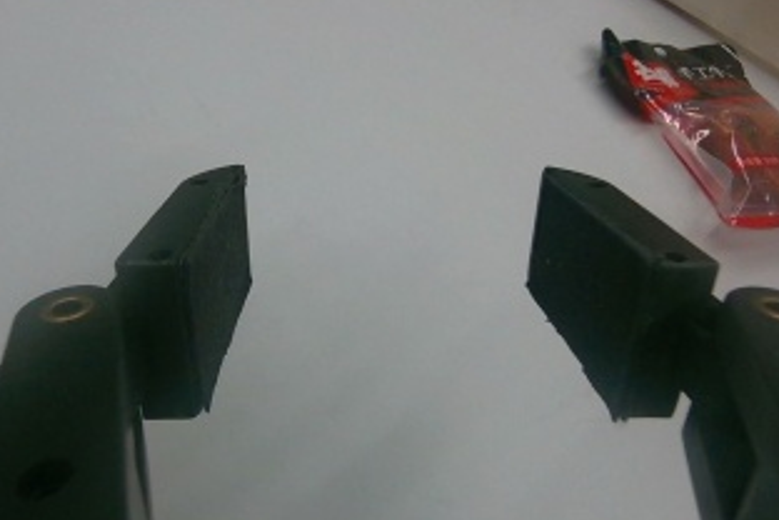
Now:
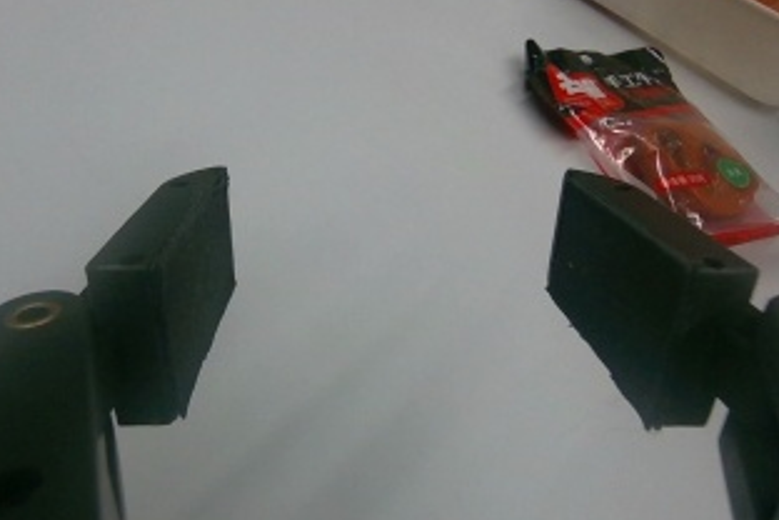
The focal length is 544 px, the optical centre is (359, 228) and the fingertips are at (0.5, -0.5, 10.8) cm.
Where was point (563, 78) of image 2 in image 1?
[638, 66]
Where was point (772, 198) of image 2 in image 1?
out of view
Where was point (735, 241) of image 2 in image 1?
out of view
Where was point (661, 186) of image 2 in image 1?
[736, 165]
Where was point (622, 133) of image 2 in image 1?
[697, 117]
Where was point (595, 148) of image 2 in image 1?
[669, 130]
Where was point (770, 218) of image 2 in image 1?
out of view
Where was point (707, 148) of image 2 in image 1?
out of view
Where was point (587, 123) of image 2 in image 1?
[662, 107]
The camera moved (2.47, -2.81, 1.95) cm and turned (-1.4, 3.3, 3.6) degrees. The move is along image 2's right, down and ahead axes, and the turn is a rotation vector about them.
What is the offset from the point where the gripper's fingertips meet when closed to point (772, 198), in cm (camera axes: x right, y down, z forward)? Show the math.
Match in image 1: out of view, so can't triangulate
Depth ≈ 25.7 cm
Right of the camera ≈ 19.8 cm
Down from the camera ≈ -1.4 cm
From the fingertips = (right, down, depth) − fingertips = (19.8, -1.4, 25.7) − (0.5, -0.5, 10.8) = (19.3, -0.9, 14.9) cm
Between the fingers? no
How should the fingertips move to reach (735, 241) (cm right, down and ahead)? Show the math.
Match in image 1: out of view, so can't triangulate
Depth ≈ 24.1 cm
Right of the camera = (x − centre x) × depth ÷ focal length = (735 − 359) × 24.1 ÷ 544 = 16.7 cm
Down from the camera = (y − centre y) × depth ÷ focal length = (241 − 228) × 24.1 ÷ 544 = 0.6 cm
From the fingertips = (right, down, depth) − fingertips = (16.7, 0.6, 24.1) − (0.5, -0.5, 10.8) = (16.2, 1.1, 13.3) cm
Between the fingers? no
